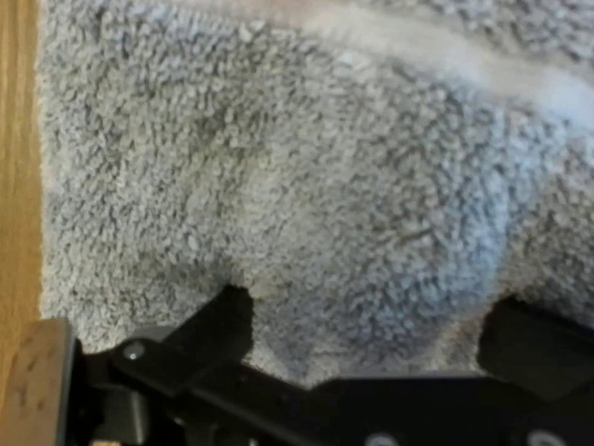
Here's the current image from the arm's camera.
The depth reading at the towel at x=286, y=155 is 128 millimetres.
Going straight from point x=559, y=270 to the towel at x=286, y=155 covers 81 millimetres.
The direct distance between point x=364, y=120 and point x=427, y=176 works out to 22 millimetres.
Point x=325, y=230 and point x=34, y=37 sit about 98 millimetres from each other.
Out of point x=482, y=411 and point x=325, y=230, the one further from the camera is point x=325, y=230.
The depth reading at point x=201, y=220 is 138 millimetres.
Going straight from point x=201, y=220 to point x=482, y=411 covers 90 millimetres.
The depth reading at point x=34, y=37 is 124 millimetres.
